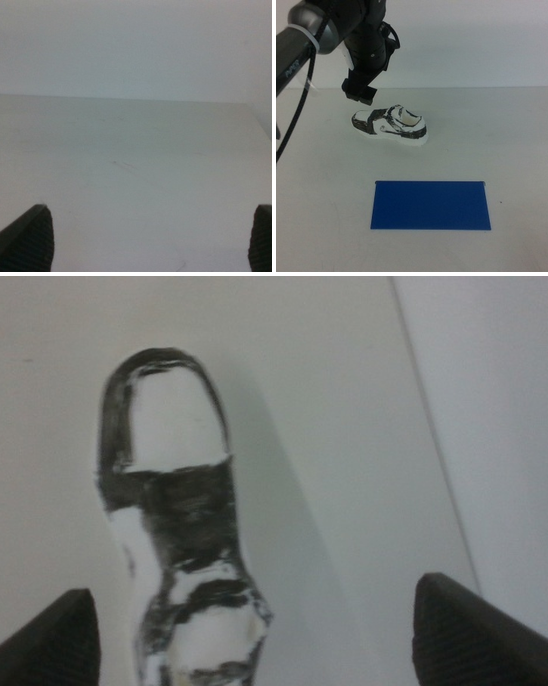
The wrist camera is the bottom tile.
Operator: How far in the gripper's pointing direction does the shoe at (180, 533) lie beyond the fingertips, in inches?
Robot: The shoe at (180, 533) is 2.8 inches ahead.
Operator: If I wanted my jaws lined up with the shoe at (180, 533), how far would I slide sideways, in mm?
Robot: Close to 29 millimeters to the left.
